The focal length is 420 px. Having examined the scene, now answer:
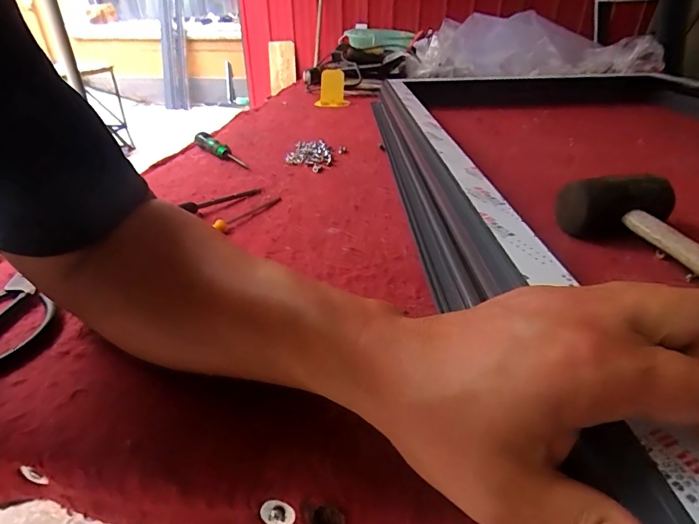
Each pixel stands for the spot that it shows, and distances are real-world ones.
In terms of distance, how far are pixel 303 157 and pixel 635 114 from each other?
2.493 ft

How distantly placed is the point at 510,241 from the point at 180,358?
0.793ft

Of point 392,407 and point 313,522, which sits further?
point 313,522

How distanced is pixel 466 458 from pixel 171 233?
0.233 metres

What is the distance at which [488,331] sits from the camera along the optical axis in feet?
0.595

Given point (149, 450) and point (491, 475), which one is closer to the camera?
point (491, 475)

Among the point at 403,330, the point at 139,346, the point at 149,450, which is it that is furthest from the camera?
the point at 139,346

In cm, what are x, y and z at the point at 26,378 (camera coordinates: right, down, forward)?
(-21.8, 7.8, 28.5)

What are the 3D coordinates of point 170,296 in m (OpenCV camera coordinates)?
(-0.112, 0.022, 0.264)

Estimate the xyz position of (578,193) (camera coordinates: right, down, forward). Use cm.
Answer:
(23.7, -7.1, 43.7)

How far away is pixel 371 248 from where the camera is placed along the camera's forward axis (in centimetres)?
43.7

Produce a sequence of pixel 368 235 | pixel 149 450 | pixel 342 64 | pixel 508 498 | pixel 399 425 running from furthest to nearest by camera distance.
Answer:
pixel 342 64
pixel 368 235
pixel 149 450
pixel 399 425
pixel 508 498

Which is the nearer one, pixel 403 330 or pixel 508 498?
pixel 508 498

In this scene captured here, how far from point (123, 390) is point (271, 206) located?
0.305 meters

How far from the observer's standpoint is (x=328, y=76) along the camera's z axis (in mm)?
1071

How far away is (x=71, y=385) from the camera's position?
0.274 m

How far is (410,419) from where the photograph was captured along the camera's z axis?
17.6cm

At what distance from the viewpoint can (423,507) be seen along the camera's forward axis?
213 mm

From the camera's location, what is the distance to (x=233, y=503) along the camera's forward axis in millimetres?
223

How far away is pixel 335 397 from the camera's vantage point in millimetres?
211

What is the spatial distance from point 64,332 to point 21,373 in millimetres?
41

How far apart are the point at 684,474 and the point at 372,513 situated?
136 millimetres

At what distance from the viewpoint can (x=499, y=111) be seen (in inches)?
38.14
